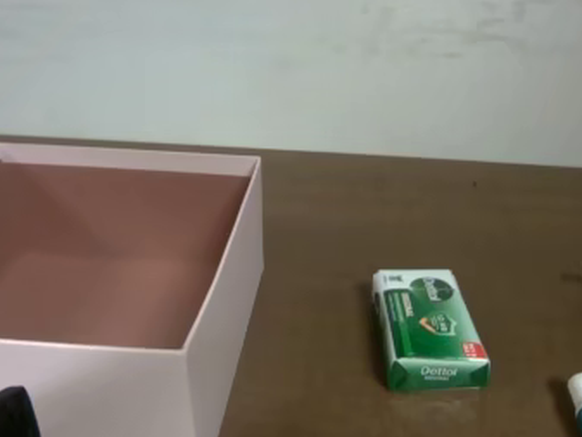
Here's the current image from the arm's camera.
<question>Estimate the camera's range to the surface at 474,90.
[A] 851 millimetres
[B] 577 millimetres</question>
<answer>[B] 577 millimetres</answer>
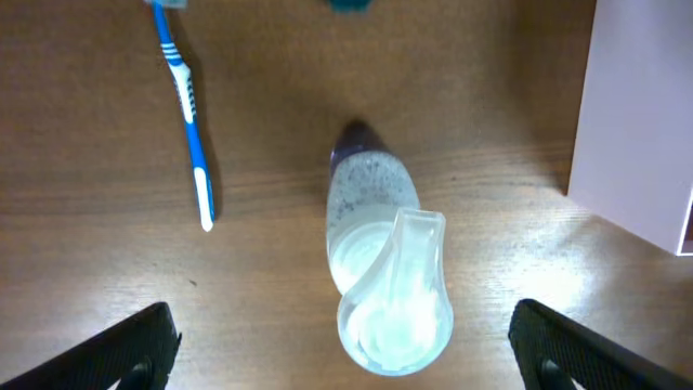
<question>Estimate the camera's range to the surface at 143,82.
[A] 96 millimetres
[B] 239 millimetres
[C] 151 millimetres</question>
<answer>[B] 239 millimetres</answer>
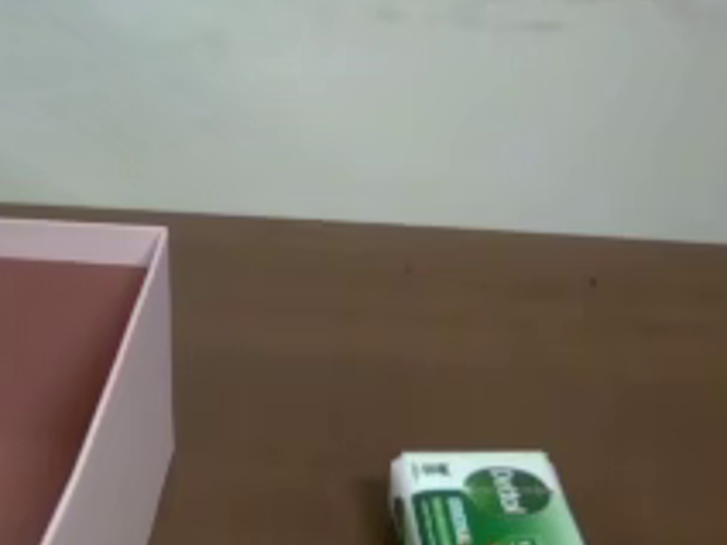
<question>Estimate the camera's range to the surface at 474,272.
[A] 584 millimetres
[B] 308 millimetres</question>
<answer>[A] 584 millimetres</answer>
